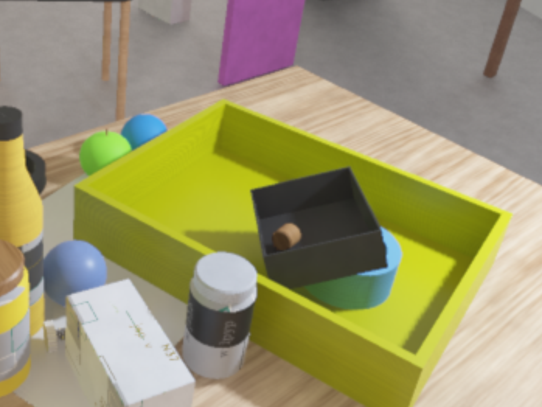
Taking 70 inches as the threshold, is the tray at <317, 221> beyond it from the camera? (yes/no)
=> no
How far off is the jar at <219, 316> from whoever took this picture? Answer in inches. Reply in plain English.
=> Looks like 24.9 inches.
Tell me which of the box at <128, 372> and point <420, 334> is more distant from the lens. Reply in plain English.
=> Point <420, 334> lies farther out.
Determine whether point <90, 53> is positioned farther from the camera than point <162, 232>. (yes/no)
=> yes
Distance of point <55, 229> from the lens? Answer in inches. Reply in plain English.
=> Estimated at 32.4 inches.
